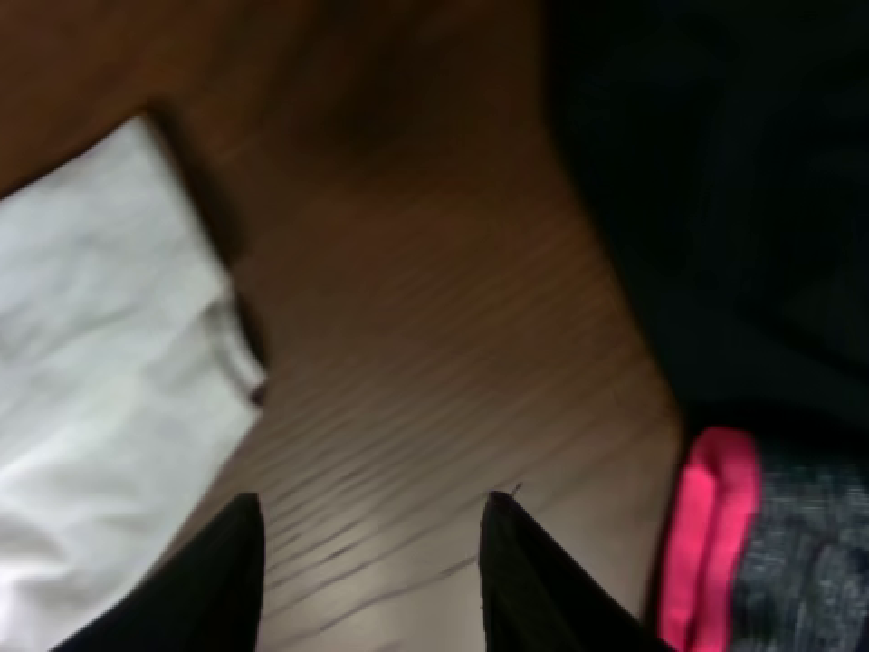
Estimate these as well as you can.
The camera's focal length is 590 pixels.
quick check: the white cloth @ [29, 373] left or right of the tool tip Easy: left.
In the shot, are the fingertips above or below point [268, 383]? In the shot, the fingertips are below point [268, 383].
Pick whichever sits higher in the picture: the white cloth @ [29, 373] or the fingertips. In the picture, the white cloth @ [29, 373] appears higher than the fingertips.
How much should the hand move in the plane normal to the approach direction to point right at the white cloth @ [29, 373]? Go 12.5 centimeters to the left and 3.4 centimeters down.
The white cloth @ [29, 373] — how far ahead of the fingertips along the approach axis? Something like 11.3 centimeters.
